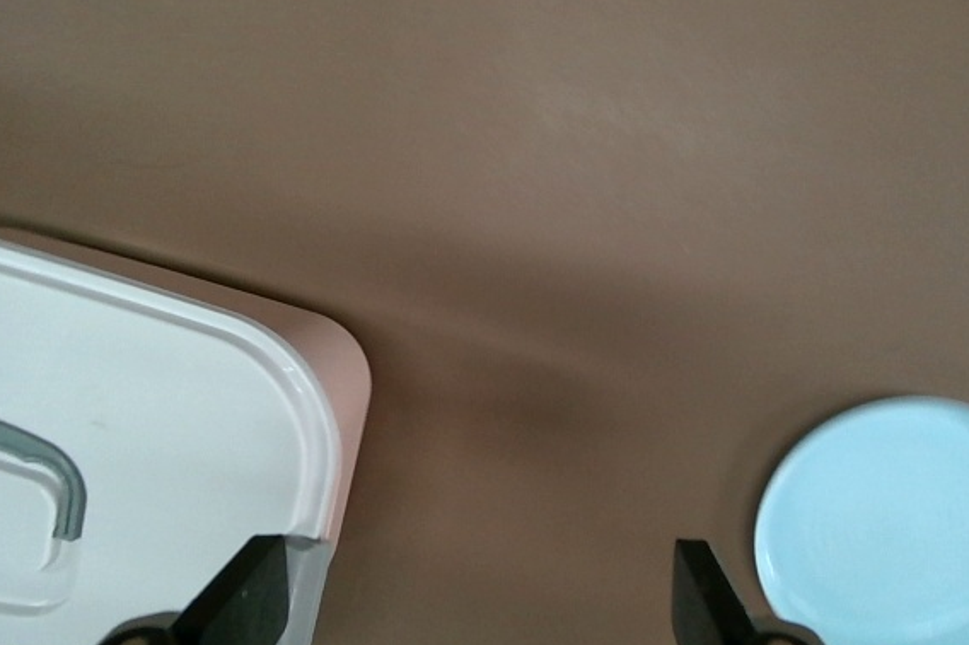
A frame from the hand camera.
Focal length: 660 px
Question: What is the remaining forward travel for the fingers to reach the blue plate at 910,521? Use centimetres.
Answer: Still 24.8 centimetres.

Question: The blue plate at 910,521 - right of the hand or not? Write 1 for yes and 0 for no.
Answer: 1

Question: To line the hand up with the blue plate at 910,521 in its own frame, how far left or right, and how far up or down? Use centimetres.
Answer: It's 26.0 centimetres to the right and 10.4 centimetres down in the gripper's frame.

